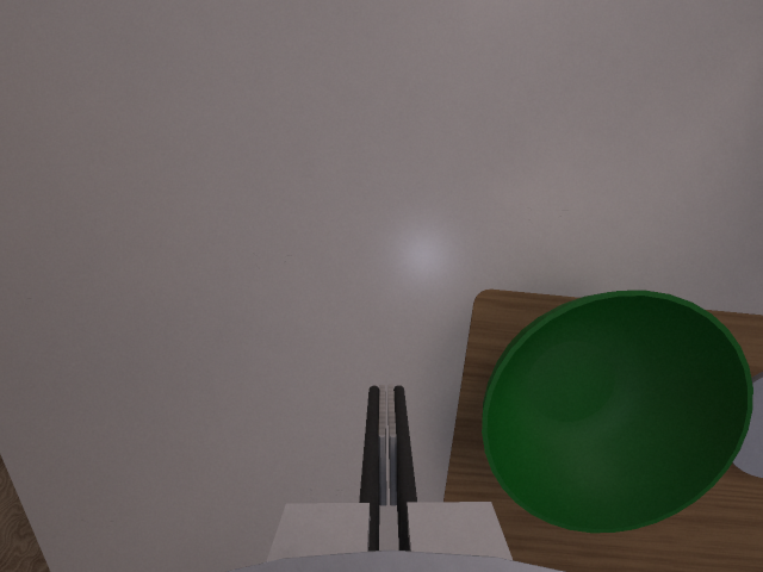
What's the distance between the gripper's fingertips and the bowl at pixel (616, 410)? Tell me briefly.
Around 227 millimeters to the bowl.

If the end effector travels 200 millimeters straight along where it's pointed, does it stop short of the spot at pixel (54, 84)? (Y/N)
N

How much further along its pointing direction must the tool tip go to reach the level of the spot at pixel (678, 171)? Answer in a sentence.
That'd be 140 millimeters.

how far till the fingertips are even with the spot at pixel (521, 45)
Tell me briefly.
142 millimeters more.

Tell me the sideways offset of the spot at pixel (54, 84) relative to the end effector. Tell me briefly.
207 millimeters to the left or so.

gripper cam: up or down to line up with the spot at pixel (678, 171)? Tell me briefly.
Up, toward the spot at pixel (678, 171).

